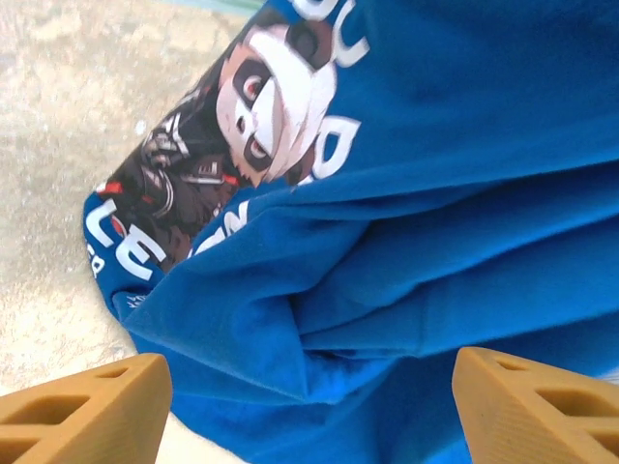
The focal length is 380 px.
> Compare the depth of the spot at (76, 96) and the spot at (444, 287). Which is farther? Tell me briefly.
My answer is the spot at (76, 96).
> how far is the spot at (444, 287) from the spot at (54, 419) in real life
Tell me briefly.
roughly 10.6 cm
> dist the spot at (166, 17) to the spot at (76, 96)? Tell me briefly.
approx 15.1 cm
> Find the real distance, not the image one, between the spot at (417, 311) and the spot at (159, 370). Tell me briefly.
The distance is about 8.0 cm.
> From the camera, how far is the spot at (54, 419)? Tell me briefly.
Maybe 7.3 cm.
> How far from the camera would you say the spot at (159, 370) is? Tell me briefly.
I'd estimate 9.0 cm.
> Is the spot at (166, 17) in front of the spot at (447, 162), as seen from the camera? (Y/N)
N
